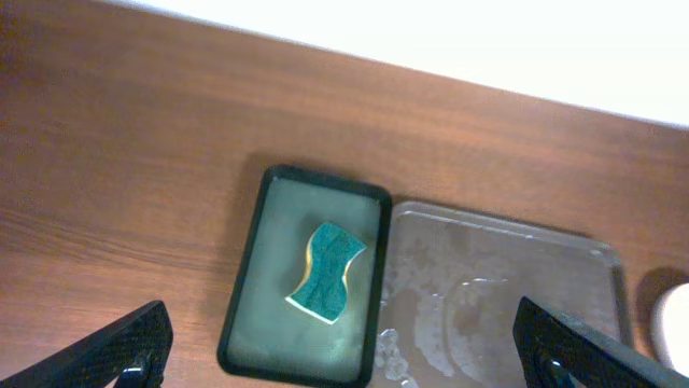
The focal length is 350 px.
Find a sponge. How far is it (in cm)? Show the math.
Location: (334, 247)
Opposite edges: (310, 314), (344, 230)
Apparent size = √((344 − 310)² + (314 − 230)²) = 91 px
Real size ≈ 11.7 cm
Depth = focal length × real size ÷ apparent size = 350 × 11.7 ÷ 91 = 45.0 cm
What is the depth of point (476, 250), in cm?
54.4
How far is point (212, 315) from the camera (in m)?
0.442
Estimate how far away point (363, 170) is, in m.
0.559
